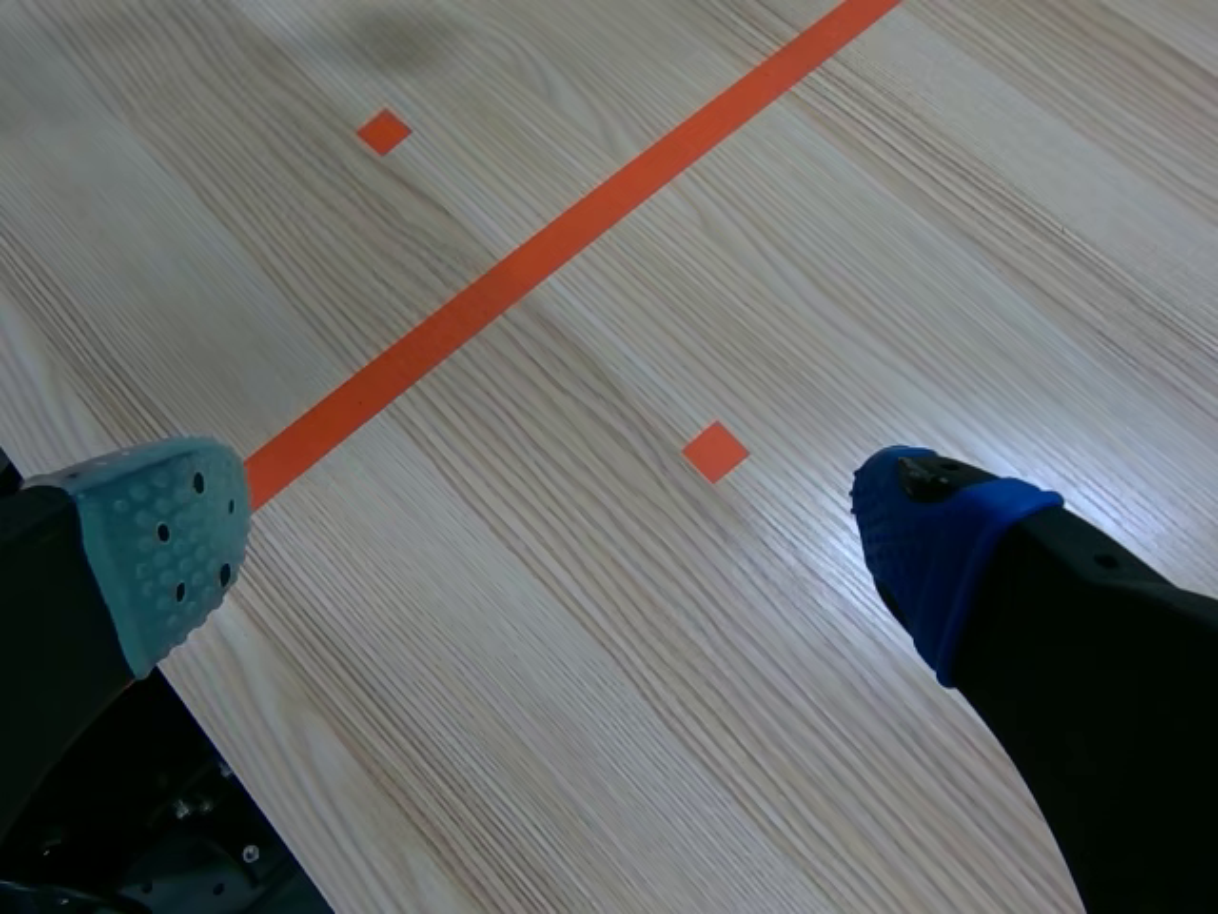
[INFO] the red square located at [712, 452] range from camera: 30cm
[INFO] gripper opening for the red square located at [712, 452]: 2cm
